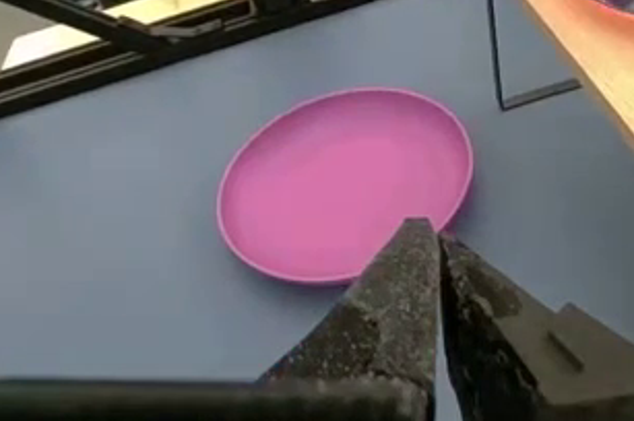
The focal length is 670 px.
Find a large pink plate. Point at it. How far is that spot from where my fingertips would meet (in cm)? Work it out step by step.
Where the fingertips would meet: pixel (425, 243), depth ≈ 10.9 cm
Large pink plate: pixel (354, 164), depth ≈ 53.1 cm
Forward = object depth - fingertip depth = 53.1 - 10.9 = 42.2 cm
Right of the fingertips ≈ -1.5 cm
Down from the fingertips ≈ 0.9 cm
Distance = sqrt(forward^2 + right^2 + down^2) = sqrt(42.2^2 + (-1.5)^2 + 0.9^2) = 42.2 cm
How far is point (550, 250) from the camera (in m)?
0.439
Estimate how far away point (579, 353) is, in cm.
6.3
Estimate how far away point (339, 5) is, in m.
0.724
